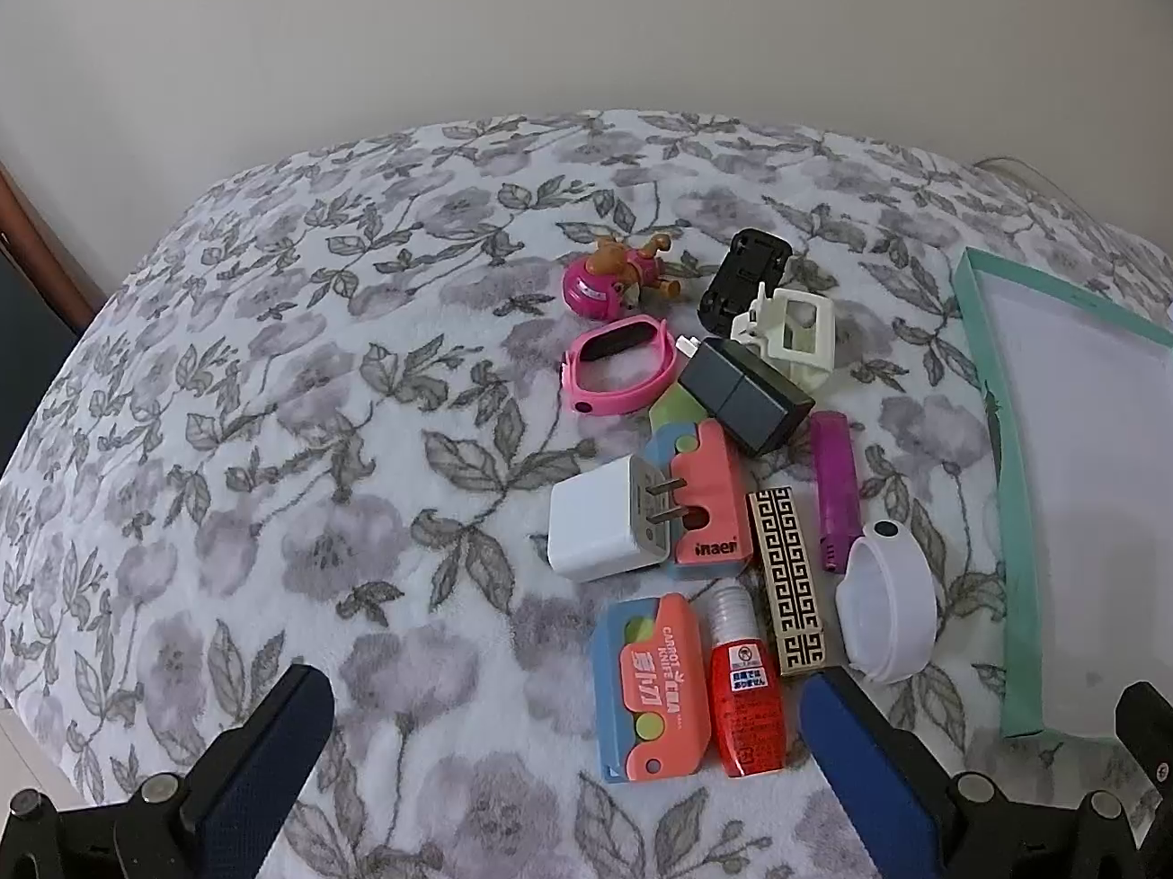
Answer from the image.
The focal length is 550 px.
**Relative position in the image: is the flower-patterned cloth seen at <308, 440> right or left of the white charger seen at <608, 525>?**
left

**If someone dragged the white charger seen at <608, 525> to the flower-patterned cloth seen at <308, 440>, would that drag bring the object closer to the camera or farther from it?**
farther

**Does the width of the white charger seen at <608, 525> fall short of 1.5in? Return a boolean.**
false

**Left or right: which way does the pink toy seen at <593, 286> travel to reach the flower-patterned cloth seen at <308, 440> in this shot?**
left

